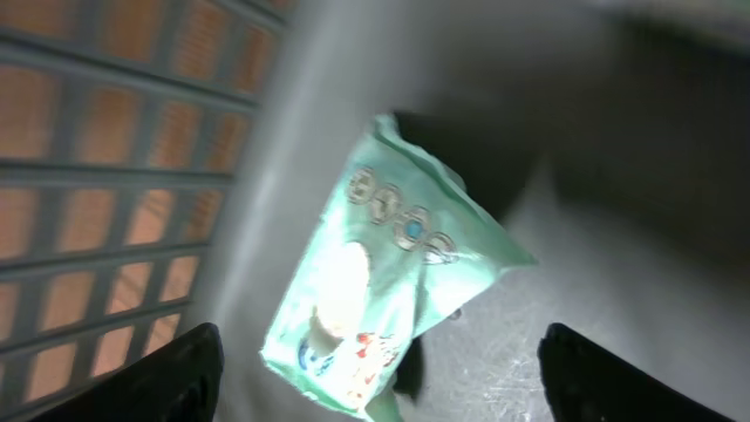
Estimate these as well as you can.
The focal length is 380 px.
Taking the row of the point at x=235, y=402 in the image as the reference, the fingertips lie above it.
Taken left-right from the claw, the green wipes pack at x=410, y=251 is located 0.4 inches to the right.
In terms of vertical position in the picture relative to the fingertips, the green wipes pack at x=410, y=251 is further up.
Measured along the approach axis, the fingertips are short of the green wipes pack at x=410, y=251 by 1.1 inches.
